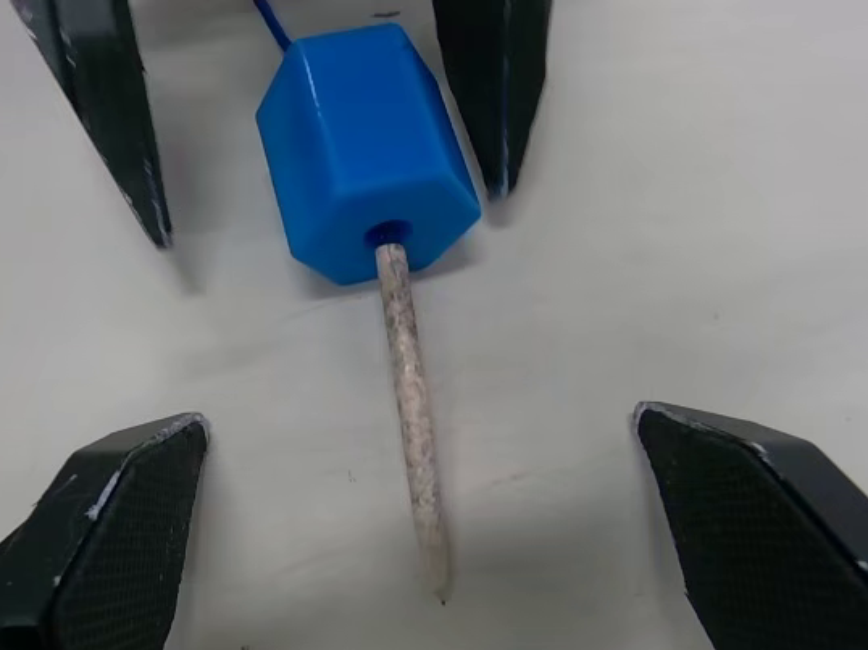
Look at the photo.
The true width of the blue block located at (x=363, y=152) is 30 millimeters.
